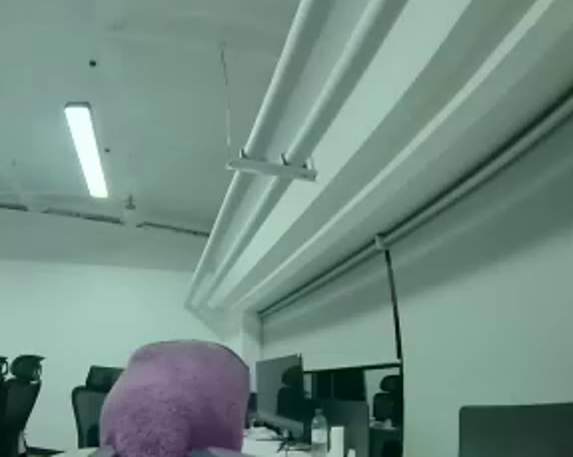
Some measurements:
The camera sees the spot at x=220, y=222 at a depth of 1.84 m.
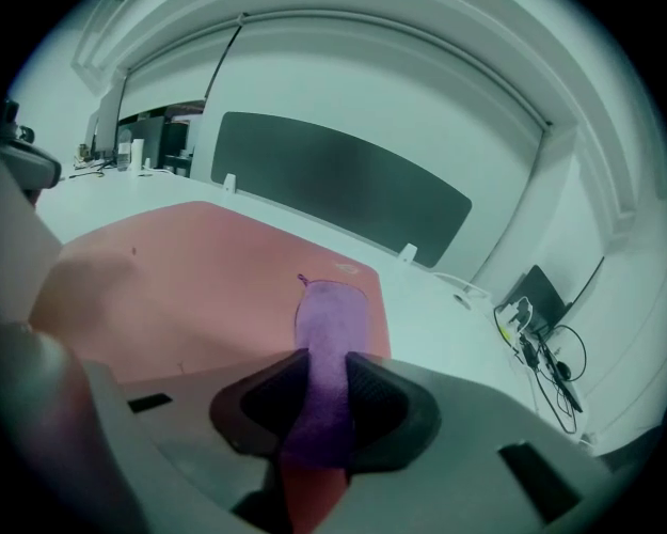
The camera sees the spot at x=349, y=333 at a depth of 0.11 m.
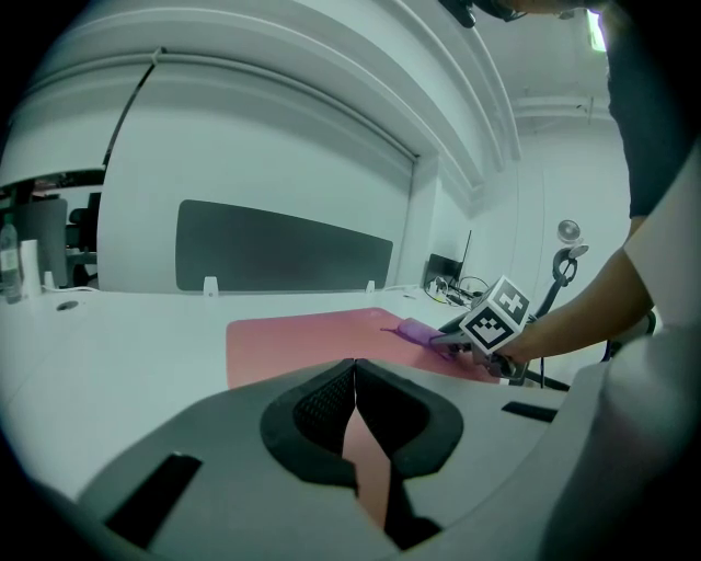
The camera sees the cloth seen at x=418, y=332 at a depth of 0.34 m.
